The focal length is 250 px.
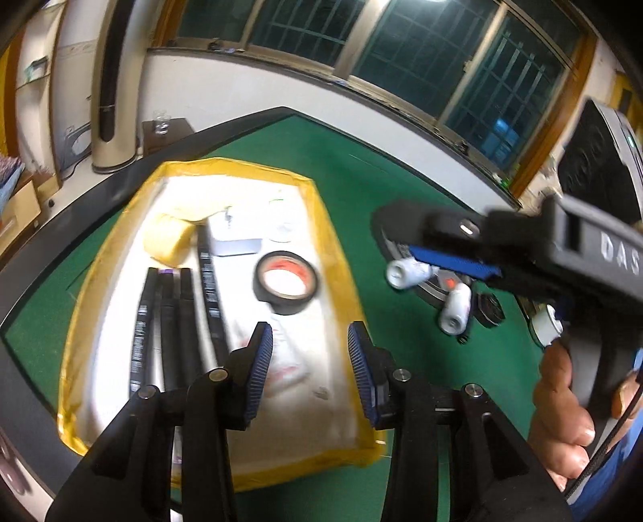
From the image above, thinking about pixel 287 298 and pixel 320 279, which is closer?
pixel 287 298

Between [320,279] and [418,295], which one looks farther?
[418,295]

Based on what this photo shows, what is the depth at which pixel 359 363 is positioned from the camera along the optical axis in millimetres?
85

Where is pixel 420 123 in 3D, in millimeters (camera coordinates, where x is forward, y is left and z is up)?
(1073, -595, 759)

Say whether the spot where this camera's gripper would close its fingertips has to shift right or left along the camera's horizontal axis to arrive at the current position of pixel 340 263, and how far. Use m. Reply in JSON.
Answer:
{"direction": "right", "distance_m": 0.024}

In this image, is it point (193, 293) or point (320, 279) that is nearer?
point (193, 293)

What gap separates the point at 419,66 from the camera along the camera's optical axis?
3.126ft

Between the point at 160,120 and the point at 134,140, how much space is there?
647mm

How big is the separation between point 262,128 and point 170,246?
0.41 metres

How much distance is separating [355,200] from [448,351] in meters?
0.26

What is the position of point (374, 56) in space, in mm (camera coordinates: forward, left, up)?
(976, -361, 1156)

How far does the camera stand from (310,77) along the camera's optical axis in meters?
1.01

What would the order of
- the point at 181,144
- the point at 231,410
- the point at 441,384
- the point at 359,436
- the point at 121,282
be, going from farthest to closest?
the point at 181,144, the point at 441,384, the point at 121,282, the point at 359,436, the point at 231,410

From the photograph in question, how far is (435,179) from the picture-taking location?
1222mm

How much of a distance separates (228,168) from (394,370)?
0.834ft

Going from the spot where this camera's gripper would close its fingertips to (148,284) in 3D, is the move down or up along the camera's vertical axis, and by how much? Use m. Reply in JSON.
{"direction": "up", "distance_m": 0.021}

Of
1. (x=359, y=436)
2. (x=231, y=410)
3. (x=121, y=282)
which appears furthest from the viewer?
(x=121, y=282)

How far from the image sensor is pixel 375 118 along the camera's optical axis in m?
1.09

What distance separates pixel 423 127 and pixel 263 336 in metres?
1.35

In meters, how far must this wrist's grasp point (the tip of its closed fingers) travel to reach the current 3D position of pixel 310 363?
0.06

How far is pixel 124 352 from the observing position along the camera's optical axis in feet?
0.41

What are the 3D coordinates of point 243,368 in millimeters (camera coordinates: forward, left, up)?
(79, 23, -36)

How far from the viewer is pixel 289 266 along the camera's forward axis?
223 mm

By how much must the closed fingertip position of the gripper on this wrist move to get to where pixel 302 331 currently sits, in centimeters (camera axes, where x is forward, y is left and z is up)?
(6.0, 0.5, -1.7)

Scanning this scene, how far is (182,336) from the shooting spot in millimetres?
137

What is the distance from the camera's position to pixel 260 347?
9.4 cm

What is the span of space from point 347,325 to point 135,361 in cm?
14.7
